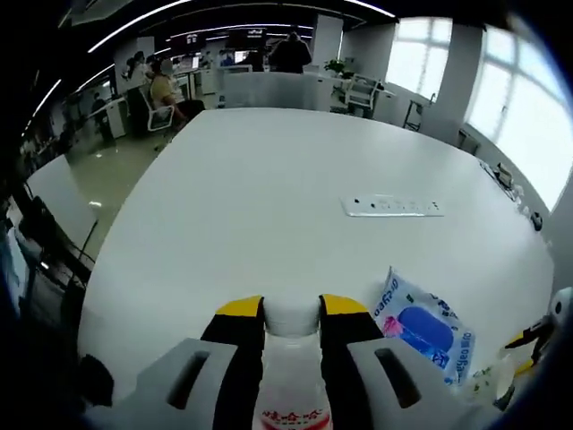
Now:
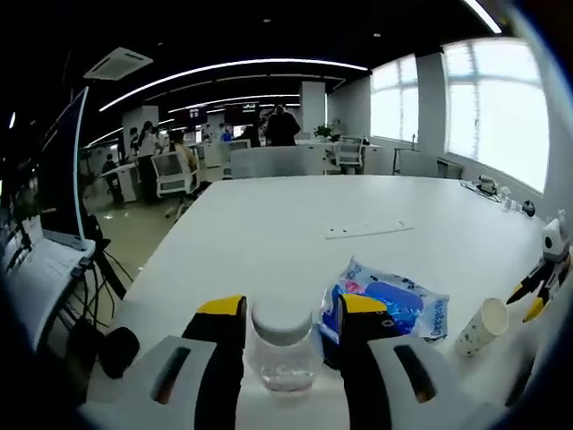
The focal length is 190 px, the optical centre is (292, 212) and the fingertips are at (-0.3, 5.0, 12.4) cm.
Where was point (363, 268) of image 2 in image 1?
[401, 283]
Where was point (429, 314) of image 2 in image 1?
[455, 354]
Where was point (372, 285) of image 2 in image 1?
[406, 310]
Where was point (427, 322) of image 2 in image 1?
[451, 364]
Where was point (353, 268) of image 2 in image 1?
[390, 284]
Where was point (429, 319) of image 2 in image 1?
[454, 361]
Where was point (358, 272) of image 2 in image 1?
[394, 290]
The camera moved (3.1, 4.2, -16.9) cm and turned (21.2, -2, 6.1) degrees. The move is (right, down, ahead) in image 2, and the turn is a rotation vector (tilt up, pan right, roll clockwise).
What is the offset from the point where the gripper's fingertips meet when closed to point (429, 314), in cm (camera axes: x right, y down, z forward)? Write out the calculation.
In image 1: (455, 354)
Lens distortion: too large to triangulate
Depth by eye ≈ 21.3 cm
Right of the camera ≈ 22.2 cm
Down from the camera ≈ 16.5 cm
From the fingertips = (right, down, depth) − fingertips = (22.2, 16.5, 21.3) − (-0.3, 5.0, 12.4) = (22.5, 11.5, 8.9) cm
Between the fingers? no
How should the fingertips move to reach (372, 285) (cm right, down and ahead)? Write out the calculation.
In image 1: (406, 310)
Lens distortion: too large to triangulate
Depth by eye ≈ 29.5 cm
Right of the camera ≈ 14.0 cm
Down from the camera ≈ 12.7 cm
From the fingertips = (right, down, depth) − fingertips = (14.0, 12.7, 29.5) − (-0.3, 5.0, 12.4) = (14.3, 7.7, 17.1) cm
Between the fingers? no
